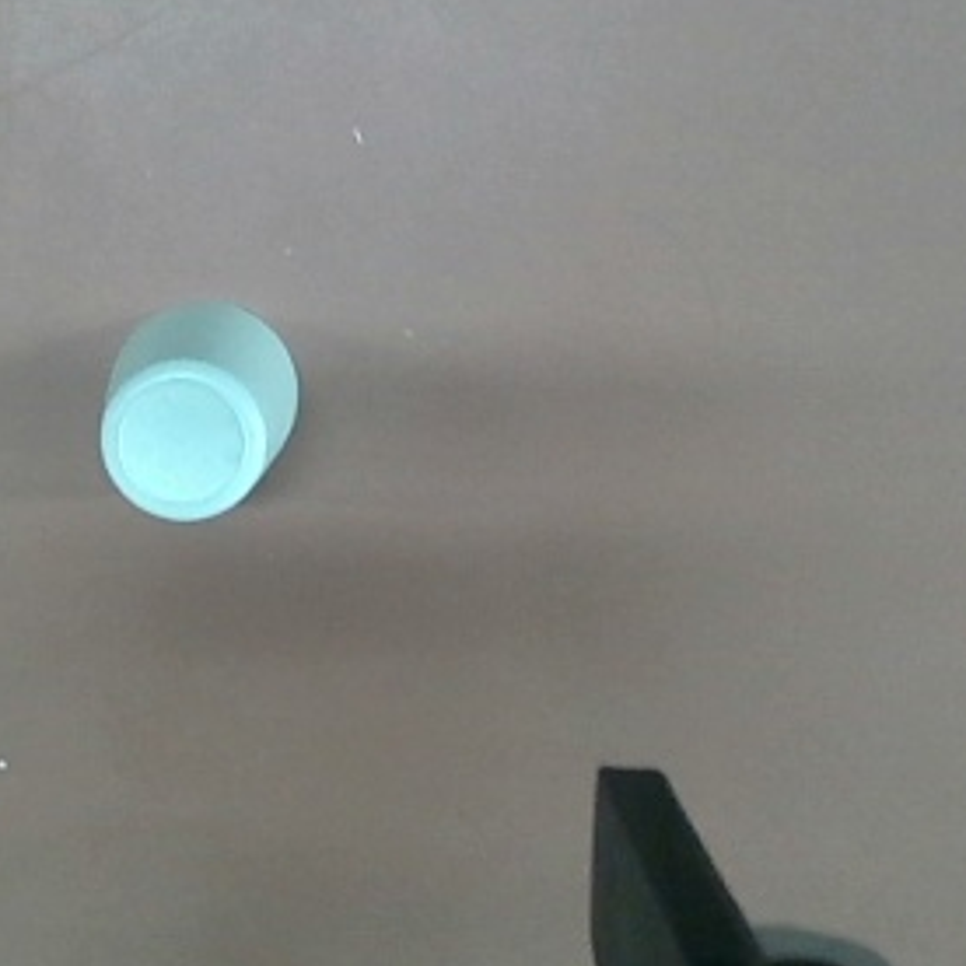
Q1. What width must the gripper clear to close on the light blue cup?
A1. around 2.5 inches

